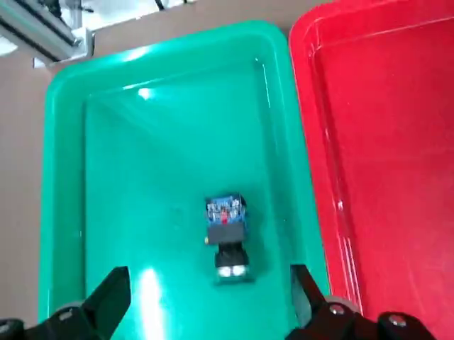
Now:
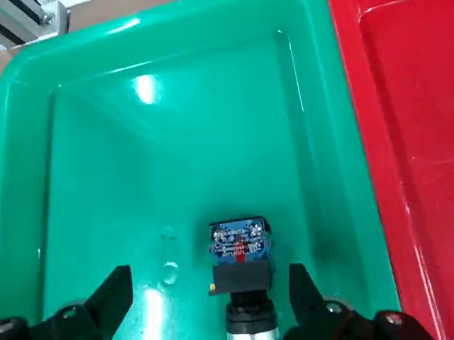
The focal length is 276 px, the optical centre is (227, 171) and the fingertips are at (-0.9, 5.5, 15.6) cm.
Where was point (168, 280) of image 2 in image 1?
[177, 237]
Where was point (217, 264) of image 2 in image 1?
[209, 225]
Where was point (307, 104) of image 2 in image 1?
[273, 115]
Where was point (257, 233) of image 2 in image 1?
[236, 204]
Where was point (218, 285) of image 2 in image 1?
[210, 239]
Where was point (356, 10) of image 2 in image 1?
[309, 48]
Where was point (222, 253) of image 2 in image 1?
[213, 218]
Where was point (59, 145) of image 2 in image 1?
[91, 142]
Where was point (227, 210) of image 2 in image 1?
[216, 187]
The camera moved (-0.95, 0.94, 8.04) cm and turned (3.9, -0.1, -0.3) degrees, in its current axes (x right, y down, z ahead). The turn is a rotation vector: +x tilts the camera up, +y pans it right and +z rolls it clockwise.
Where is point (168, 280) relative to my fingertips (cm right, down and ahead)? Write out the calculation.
Same point in image 1: (177, 237)
Lens distortion: small
Without the rotation = (177, 237) rotated by (-3.9, 0.1, 0.3) degrees = (176, 257)
Disparity in y = 257 - 280 = -23 px
Pixels from centre = 257 - 171 = 86 px
Depth = (focal length * move down - pixels from centre * move ahead) / disparity = (276 * 0.94 - 86 * 8.04) / (-23) = (259.44 - 691.44) / (-23) = -432 / (-23) = 18.8 cm
Right of the camera = (x - centre x) * depth / focal length = (168 - 227) * 18.8 / 276 = -4.0 cm
Down from the camera = (y - centre y) * depth / focal length = (280 - 171) * 18.8 / 276 = 7.4 cm
From the fingertips = (right, down, depth) - fingertips = (-4.0, 7.4, 18.8) - (-0.9, 5.5, 15.6) = (-3.1, 1.9, 3.2) cm
Between the fingers? no
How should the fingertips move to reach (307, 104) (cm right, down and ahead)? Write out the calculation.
Same point in image 1: (273, 115)
Lens distortion: small
Without the rotation = (273, 115) rotated by (-3.9, 0.1, 0.3) degrees = (273, 135)
Disparity in x = 273 - 307 = -34 px
Pixels from centre = 273 - 227 = 46 px
Depth = (focal length * move right - pixels from centre * move ahead) / disparity = (276 * (-0.95) - 46 * 8.04) / (-34) = (-262.2 - 369.84) / (-34) = -632.04 / (-34) = 18.6 cm
Right of the camera = (x - centre x) * depth / focal length = (307 - 227) * 18.6 / 276 = 5.4 cm
Down from the camera = (y - centre y) * depth / focal length = (104 - 171) * 18.6 / 276 = -4.5 cm
From the fingertips = (right, down, depth) - fingertips = (5.4, -4.5, 18.6) - (-0.9, 5.5, 15.6) = (6.3, -10.0, 3.0) cm
Between the fingers? no
